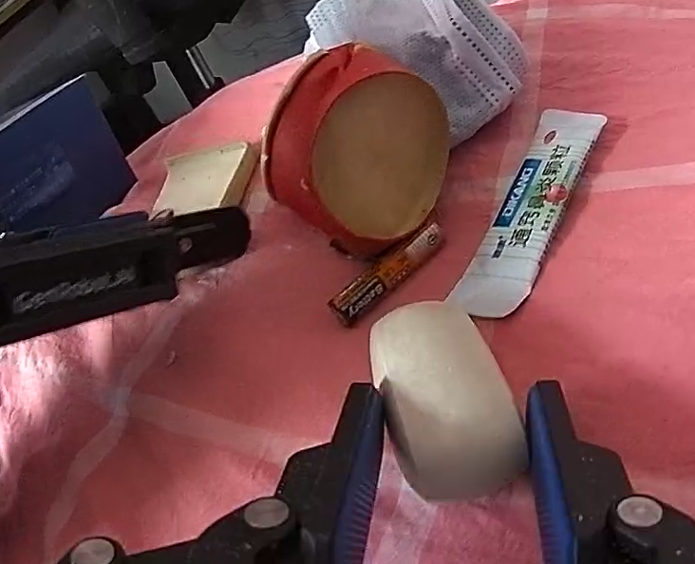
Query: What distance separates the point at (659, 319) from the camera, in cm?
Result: That's 11.5 centimetres.
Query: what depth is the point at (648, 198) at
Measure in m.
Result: Approximately 0.140 metres.
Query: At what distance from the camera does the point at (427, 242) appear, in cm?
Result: It's about 16.7 centimetres away.
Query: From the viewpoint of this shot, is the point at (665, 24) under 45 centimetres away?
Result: yes
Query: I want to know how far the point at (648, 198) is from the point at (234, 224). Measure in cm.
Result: That's roughly 13.9 centimetres.
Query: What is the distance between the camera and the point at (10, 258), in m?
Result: 0.123 metres.
